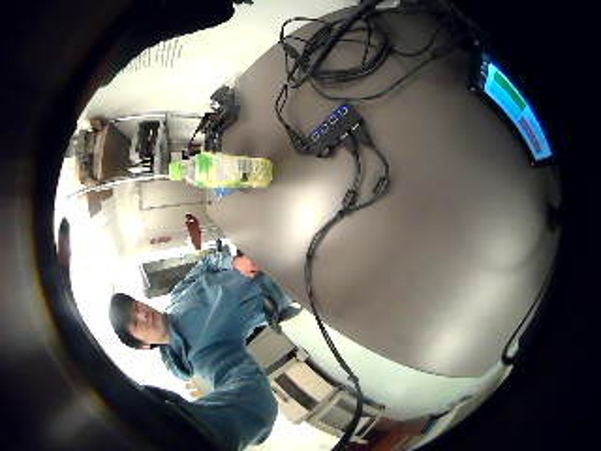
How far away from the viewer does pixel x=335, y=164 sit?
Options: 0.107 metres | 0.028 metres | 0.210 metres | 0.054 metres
0.210 metres
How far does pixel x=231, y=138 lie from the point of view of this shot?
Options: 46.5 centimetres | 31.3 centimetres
46.5 centimetres
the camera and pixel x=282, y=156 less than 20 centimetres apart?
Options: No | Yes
No
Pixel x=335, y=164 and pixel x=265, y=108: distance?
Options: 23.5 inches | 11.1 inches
11.1 inches
